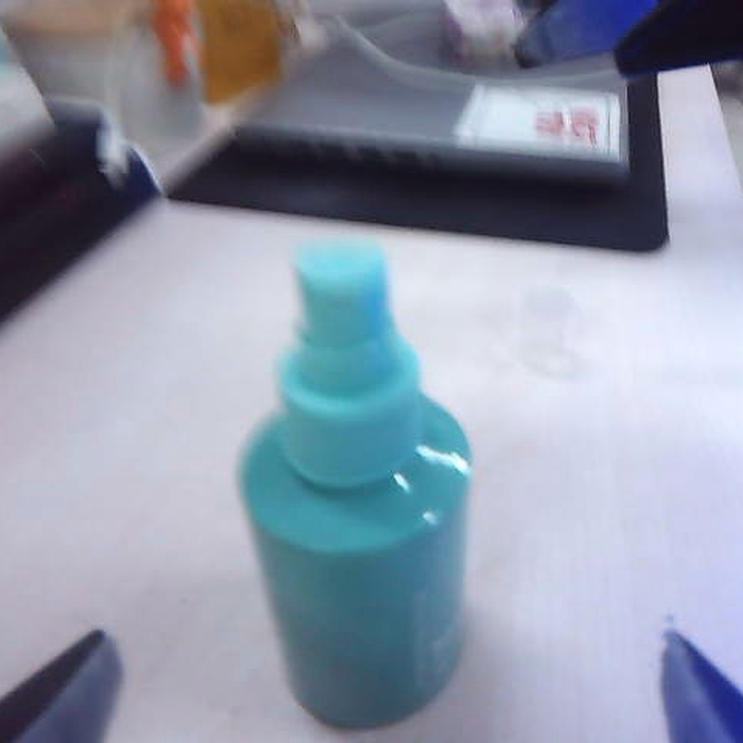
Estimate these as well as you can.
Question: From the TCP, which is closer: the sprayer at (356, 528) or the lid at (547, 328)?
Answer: sprayer

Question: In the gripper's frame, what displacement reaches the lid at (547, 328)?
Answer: 4.7 cm right; 4.5 cm down; 19.8 cm forward

